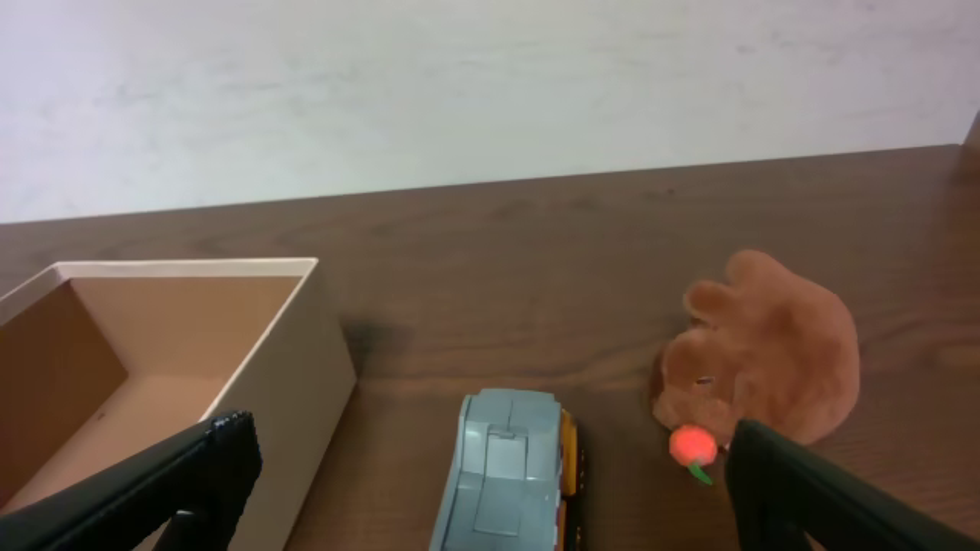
I need the distance between the fingertips and the plush near (x=760, y=365). I need it in centimeters. No need to be exact. Write numbers in words.

twenty centimetres

How far must the jaws travel forward to reach the level of the car near (x=515, y=484)? I need it in centimeters. No need to be exact. Write numbers in words.

eight centimetres

vertical offset, wrist-cam image, gripper line to the car near (x=515, y=484)
I need it in centimeters. No need to be exact. Write numbers in words.

down: nine centimetres

How far left or right should I steer the arm to line up with the car near (x=515, y=484)? I need it in centimeters. No need to be exact. Write numbers in words.

right: one centimetre

